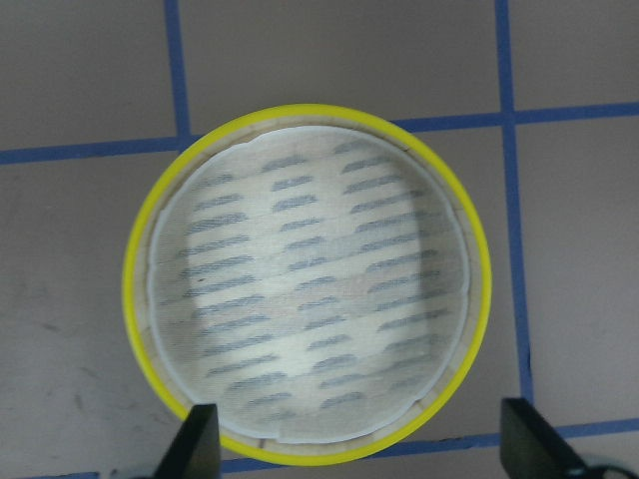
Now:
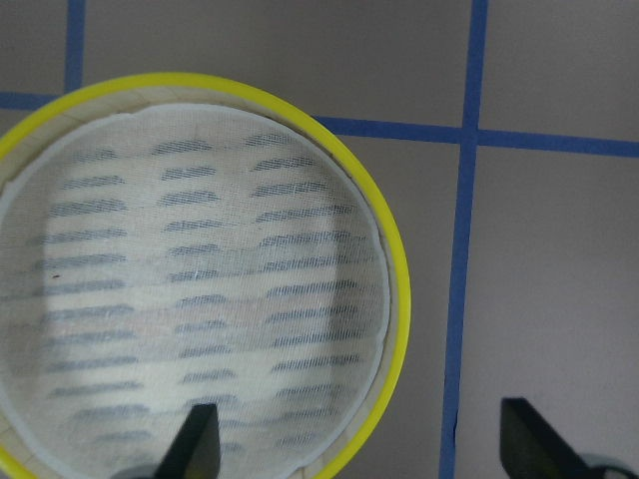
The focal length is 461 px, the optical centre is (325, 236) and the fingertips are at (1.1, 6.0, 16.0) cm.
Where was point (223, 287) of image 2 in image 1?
[331, 270]
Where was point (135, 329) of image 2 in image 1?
[267, 313]
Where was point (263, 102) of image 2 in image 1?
[352, 118]
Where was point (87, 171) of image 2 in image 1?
[213, 193]
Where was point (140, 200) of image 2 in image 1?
[257, 210]
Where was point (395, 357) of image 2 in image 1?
[483, 301]
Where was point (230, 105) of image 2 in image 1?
[319, 123]
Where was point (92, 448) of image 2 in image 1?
[248, 411]
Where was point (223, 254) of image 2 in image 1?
[328, 244]
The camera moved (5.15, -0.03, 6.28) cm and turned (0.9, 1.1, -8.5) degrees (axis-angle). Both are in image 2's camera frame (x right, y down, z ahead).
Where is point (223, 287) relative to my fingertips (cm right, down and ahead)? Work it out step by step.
Same point in image 1: (331, 270)
Lens distortion: small
Without the rotation = (331, 270) rotated by (-0.9, -1.1, 8.5) degrees = (317, 277)
Parallax in x = 317 - 223 = 94 px
Pixels from centre = 317 - 325 = -8 px
Depth = (focal length * move right - pixels from centre * move ahead) / parallax = (461 * 5.15 - (-8) * 6.28) / 94 = (2374.15 - (-50.24)) / 94 = 2424.39 / 94 = 25.8 cm
Right of the camera = (x - centre x) * depth / focal length = (223 - 325) * 25.8 / 461 = -5.7 cm
Down from the camera = (y - centre y) * depth / focal length = (287 - 236) * 25.8 / 461 = 2.9 cm
Offset = (right, down, depth) - fingertips = (-5.7, 2.9, 25.8) - (1.1, 6.0, 16.0) = (-6.8, -3.1, 9.8) cm
Would closing now pinch that exact spot? no
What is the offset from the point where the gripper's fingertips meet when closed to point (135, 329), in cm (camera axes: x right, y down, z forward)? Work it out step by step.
Same point in image 1: (267, 313)
Lens distortion: small
Without the rotation = (267, 313) rotated by (-0.9, -1.1, 8.5) degrees = (247, 311)
Parallax in x = 247 - 135 = 112 px
Pixels from centre = 247 - 325 = -78 px
Depth = (focal length * move right - pixels from centre * move ahead) / parallax = (461 * 5.15 - (-78) * 6.28) / 112 = (2374.15 - (-489.84)) / 112 = 2863.99 / 112 = 25.6 cm
Right of the camera = (x - centre x) * depth / focal length = (135 - 325) * 25.6 / 461 = -10.6 cm
Down from the camera = (y - centre y) * depth / focal length = (329 - 236) * 25.6 / 461 = 5.2 cm
Offset = (right, down, depth) - fingertips = (-10.6, 5.2, 25.6) - (1.1, 6.0, 16.0) = (-11.7, -0.8, 9.6) cm
Would closing now pinch that exact spot? no
